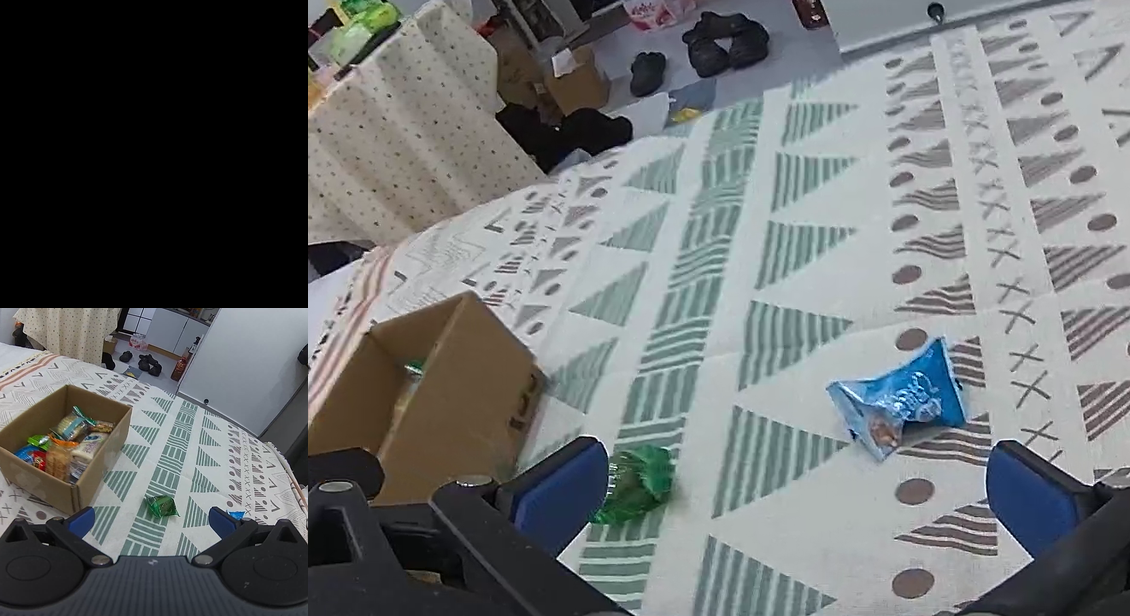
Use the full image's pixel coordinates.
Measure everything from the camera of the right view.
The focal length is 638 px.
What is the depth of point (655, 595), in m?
0.287
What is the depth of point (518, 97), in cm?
192.3
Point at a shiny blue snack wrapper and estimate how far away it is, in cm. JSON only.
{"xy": [902, 404], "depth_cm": 28.7}
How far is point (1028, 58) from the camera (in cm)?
47.6
